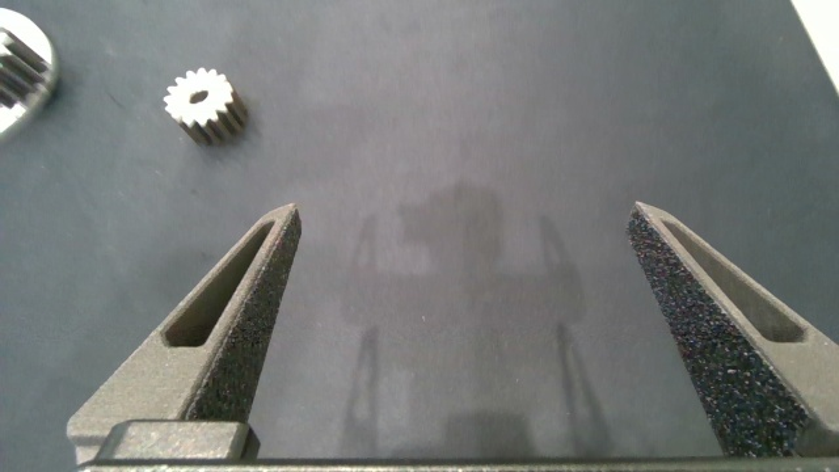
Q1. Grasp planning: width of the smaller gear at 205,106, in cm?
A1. approx. 3.8 centimeters

